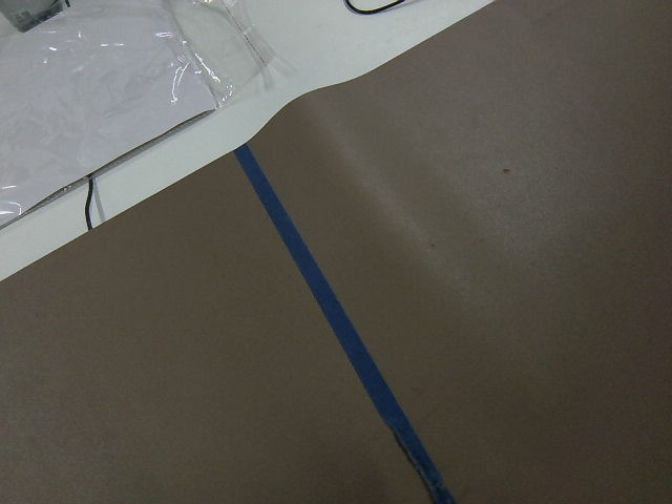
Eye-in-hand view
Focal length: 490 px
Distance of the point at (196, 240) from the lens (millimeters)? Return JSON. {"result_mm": 297}
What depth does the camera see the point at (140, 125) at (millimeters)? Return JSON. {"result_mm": 506}
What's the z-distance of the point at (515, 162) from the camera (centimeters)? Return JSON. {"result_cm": 27.3}
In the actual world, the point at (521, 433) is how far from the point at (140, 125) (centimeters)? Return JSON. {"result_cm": 46.1}
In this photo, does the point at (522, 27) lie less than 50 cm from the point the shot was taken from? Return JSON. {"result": true}
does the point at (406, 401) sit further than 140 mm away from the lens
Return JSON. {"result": true}
